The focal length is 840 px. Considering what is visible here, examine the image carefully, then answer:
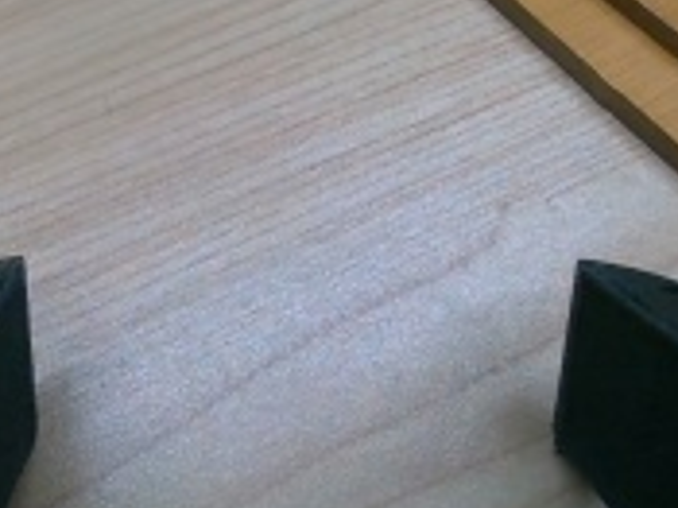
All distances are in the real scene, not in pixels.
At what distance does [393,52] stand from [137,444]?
0.076 metres

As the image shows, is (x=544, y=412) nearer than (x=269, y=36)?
Yes

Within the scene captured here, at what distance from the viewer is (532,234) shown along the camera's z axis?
0.410ft

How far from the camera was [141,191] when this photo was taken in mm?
121

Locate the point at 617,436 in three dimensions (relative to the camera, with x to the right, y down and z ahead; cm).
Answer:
(2.7, 1.8, 8.7)

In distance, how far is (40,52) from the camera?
0.132 meters

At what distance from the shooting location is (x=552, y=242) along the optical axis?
0.409ft

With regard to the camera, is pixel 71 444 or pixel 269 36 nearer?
pixel 71 444

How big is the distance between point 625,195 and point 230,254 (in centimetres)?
5.9

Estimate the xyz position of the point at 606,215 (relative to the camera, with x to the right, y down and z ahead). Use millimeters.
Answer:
(38, -5, 128)

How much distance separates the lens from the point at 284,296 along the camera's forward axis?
11.5cm

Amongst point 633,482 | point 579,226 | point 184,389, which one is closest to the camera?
point 633,482

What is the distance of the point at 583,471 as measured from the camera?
0.341 feet

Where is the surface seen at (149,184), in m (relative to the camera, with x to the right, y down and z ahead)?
(-0.028, -0.010, 0.121)

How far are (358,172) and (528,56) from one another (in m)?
0.037

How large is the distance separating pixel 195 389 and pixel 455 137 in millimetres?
56

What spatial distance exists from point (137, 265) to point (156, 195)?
0.039 ft

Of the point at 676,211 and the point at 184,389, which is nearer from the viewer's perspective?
the point at 184,389

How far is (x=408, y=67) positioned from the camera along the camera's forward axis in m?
0.139

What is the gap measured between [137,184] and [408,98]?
0.147 feet

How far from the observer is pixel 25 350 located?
83mm

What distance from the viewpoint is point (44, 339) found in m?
0.107

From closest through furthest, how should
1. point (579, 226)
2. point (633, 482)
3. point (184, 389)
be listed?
1. point (633, 482)
2. point (184, 389)
3. point (579, 226)
